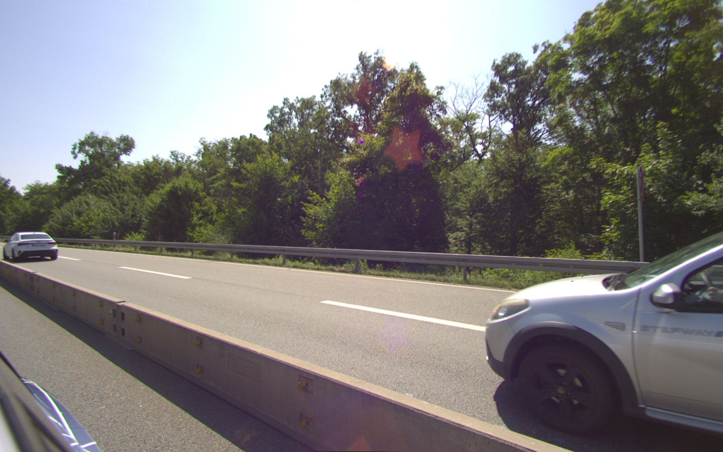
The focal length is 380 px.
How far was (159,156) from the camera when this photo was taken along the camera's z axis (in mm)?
56029

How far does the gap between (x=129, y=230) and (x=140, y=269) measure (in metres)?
26.0

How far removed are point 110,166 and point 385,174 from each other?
211 feet

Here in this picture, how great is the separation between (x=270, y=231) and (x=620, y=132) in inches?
785

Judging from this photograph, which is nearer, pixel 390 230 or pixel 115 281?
pixel 115 281

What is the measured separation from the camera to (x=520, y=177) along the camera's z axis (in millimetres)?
22806

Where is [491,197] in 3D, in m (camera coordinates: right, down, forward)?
(7.76, -1.48, 21.48)

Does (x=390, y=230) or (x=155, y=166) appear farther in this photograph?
(x=155, y=166)

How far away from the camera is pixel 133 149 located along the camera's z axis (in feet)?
218

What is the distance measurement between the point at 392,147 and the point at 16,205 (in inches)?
3537

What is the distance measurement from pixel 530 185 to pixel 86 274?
72.0 feet

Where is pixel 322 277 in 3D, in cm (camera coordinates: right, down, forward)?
(-110, 165, 1221)

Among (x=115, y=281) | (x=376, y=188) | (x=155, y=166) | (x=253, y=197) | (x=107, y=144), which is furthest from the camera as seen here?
(x=107, y=144)

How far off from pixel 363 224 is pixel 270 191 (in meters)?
9.79

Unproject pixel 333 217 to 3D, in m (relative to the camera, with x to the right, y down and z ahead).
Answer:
(-1.07, -0.33, 17.55)

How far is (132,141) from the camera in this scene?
66.3 m

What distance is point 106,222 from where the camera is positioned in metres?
44.5

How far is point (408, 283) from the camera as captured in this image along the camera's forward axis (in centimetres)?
1027

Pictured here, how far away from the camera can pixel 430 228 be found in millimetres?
18928

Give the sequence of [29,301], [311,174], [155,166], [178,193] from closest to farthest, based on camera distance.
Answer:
1. [29,301]
2. [178,193]
3. [311,174]
4. [155,166]

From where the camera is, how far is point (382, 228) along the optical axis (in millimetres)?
18923

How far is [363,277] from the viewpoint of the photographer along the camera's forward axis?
1198 cm

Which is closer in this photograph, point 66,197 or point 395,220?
point 395,220
